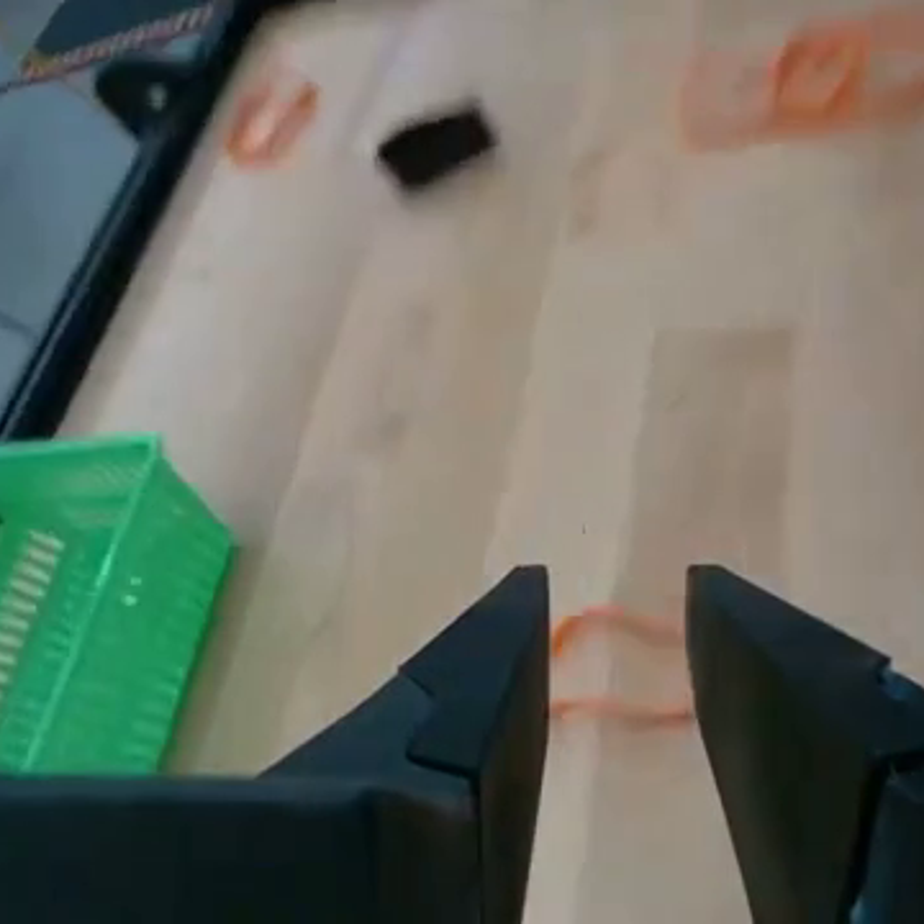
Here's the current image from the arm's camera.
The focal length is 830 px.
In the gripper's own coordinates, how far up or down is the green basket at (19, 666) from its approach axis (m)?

Down 0.129 metres.

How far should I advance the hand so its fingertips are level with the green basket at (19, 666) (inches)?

About 7.2 inches.

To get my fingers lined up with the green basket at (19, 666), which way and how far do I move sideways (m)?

Left 0.221 metres.

